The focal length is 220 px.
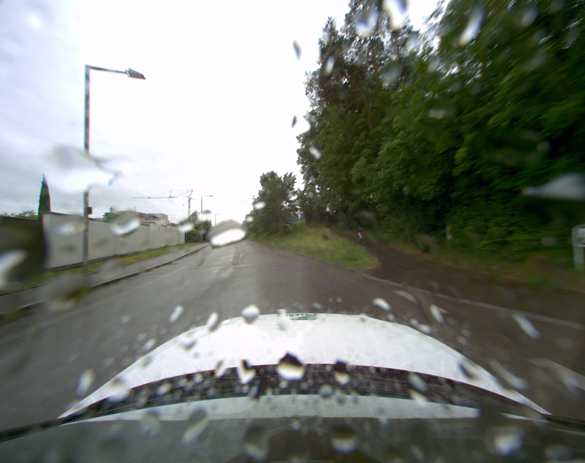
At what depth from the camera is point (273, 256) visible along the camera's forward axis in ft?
42.9

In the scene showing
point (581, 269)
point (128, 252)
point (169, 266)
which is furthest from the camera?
point (128, 252)

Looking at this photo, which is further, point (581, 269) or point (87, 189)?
point (87, 189)

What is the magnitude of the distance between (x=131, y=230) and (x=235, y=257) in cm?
850

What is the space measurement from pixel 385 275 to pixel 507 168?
16.1 feet

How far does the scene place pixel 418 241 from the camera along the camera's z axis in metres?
11.1

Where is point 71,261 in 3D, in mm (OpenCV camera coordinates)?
(-9781, 1333, 9518)

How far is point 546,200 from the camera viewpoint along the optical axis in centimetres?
576

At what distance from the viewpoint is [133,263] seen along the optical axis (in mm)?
10833

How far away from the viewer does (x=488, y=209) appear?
23.5 ft

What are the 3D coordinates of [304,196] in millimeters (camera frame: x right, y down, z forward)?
(1180, -4985, 32478)

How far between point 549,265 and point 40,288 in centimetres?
1366

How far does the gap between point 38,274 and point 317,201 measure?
24137mm

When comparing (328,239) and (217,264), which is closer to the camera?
(217,264)

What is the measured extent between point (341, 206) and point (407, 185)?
13932mm

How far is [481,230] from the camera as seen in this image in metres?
7.78

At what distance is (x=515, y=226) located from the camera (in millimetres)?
6524

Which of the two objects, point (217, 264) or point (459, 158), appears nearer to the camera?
point (459, 158)

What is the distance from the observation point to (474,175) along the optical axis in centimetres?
750

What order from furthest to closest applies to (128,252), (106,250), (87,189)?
(128,252) > (106,250) > (87,189)

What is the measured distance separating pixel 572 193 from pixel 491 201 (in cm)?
198

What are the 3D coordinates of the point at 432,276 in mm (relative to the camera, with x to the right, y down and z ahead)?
(3795, 1265, 6093)

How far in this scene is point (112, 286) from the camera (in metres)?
6.88
